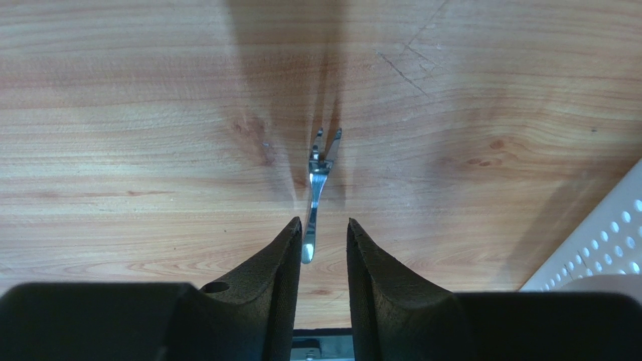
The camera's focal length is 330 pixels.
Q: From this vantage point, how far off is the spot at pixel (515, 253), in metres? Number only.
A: 0.206
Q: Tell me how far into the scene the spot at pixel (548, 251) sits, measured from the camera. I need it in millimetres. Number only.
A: 204
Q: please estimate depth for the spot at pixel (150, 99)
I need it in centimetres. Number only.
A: 10.4
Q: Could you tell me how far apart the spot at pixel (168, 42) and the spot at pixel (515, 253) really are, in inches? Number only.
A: 8.6
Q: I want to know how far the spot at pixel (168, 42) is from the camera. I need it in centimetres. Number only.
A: 8.9
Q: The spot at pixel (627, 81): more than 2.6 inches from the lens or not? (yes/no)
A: yes
